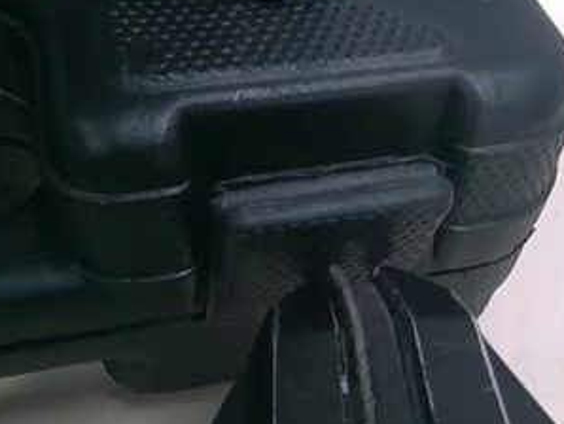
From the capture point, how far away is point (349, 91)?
82 millimetres

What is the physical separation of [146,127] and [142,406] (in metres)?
0.054

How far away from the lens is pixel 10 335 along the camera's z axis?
9.0 cm

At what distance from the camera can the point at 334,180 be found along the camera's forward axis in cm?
8.7

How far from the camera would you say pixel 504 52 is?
0.088 metres

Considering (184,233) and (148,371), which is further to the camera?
(148,371)

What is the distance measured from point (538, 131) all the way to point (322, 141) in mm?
27

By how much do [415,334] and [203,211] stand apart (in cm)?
2.8

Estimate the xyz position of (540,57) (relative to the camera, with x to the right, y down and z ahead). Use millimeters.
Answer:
(31, -19, 90)

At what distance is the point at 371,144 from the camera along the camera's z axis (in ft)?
0.284

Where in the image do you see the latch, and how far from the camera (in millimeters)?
[322,203], 85 millimeters

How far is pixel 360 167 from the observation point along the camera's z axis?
0.088m

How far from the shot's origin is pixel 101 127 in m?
0.078

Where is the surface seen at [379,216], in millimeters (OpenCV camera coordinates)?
(11, 1, 87)

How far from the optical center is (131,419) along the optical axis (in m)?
0.113
